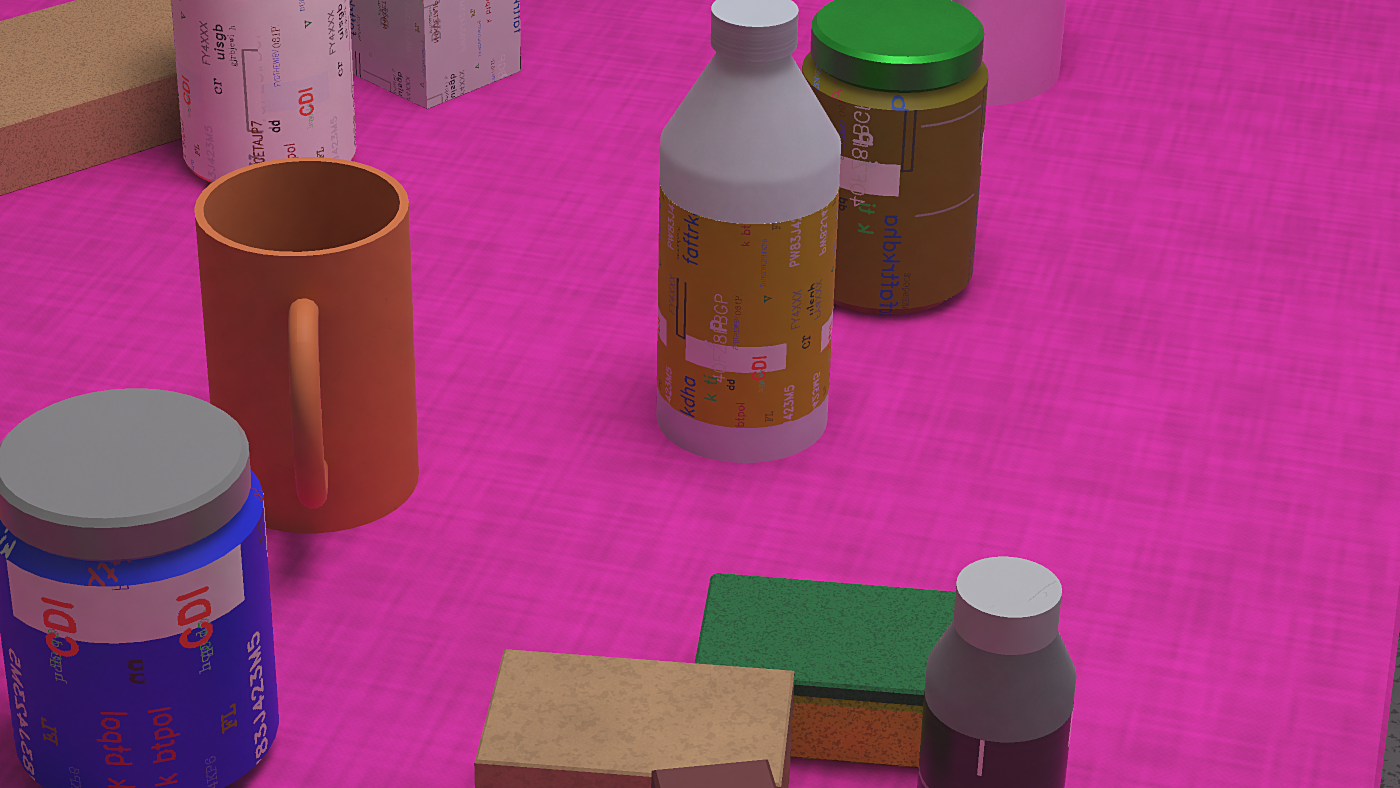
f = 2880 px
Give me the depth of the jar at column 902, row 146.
1099 mm
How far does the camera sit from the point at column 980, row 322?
1141 mm
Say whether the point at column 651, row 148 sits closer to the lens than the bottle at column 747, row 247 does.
No
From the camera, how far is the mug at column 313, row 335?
941 mm
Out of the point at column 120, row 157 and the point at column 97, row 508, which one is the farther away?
The point at column 120, row 157
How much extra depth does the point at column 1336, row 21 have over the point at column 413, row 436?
377 mm
